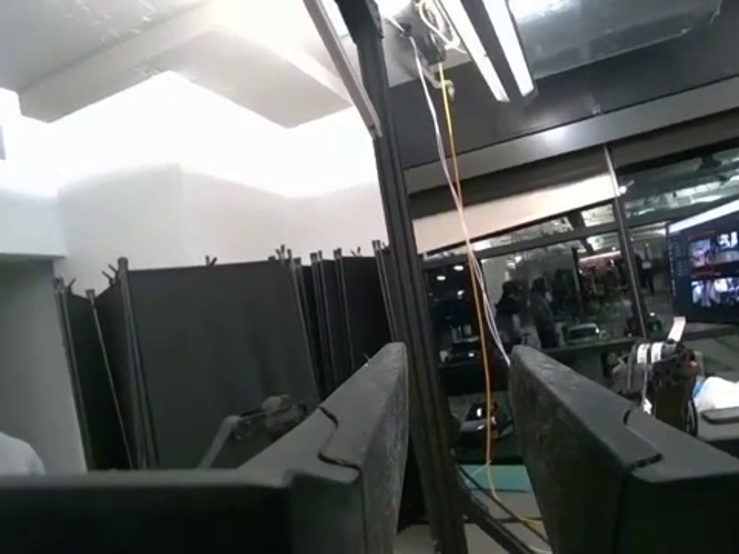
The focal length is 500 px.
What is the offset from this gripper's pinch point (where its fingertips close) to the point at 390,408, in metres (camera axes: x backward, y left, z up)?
(0.031, 0.018, -0.002)

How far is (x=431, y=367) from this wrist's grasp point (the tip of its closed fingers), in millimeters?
709

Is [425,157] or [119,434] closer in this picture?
[119,434]

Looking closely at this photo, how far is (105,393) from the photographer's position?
102.82 inches

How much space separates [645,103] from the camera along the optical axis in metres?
3.283

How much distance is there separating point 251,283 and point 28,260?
1485 millimetres

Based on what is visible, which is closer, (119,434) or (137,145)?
(119,434)

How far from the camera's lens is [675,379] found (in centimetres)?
58.7

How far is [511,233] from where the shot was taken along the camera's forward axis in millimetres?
3743

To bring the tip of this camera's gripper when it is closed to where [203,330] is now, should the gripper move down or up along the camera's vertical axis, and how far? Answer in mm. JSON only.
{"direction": "down", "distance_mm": 237}

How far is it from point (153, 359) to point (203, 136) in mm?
1537

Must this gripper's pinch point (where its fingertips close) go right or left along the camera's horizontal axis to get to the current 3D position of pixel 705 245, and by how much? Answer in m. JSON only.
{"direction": "right", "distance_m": 0.910}

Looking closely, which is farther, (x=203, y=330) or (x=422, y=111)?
(x=422, y=111)

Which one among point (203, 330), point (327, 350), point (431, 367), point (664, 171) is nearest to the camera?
point (431, 367)

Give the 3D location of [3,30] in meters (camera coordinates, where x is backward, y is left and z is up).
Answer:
(-2.773, 1.885, 1.282)

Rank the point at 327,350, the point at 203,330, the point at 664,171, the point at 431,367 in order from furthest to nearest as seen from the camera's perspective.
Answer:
the point at 664,171 > the point at 327,350 > the point at 203,330 > the point at 431,367

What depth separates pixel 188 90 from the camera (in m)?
3.215

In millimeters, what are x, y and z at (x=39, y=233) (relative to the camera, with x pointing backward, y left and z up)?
(-3168, 1960, 262)

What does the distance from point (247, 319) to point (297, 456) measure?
2.664m

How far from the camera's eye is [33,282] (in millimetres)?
3193

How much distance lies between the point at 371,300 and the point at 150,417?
1.434m

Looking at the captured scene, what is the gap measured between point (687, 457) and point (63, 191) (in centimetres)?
379.0

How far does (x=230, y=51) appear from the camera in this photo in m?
3.019

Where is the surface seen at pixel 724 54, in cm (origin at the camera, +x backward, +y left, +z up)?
(-311.5, -239.2, 150.4)

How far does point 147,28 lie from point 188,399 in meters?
2.092

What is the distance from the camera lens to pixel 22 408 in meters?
3.035

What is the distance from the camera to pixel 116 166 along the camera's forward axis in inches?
125.07
